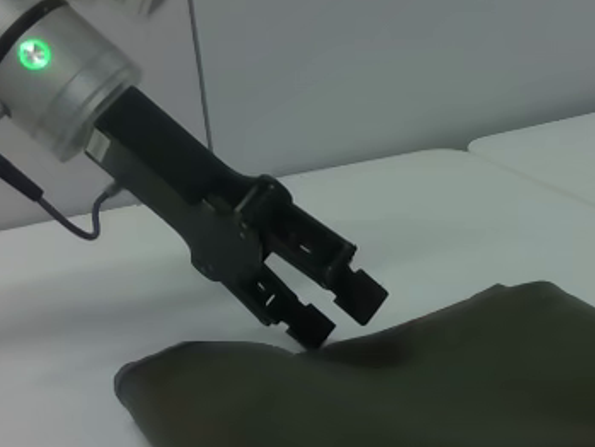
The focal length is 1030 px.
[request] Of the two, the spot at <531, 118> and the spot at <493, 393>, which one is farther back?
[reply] spot at <531, 118>
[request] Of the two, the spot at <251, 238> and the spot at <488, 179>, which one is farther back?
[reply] spot at <488, 179>
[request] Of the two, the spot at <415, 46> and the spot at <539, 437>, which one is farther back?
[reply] spot at <415, 46>
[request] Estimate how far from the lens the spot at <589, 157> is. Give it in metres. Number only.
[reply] 0.793
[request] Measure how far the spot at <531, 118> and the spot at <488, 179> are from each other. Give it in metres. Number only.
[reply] 0.164
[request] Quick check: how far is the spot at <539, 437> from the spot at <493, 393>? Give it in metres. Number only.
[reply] 0.040
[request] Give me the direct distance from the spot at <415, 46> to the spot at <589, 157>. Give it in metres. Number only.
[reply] 0.167
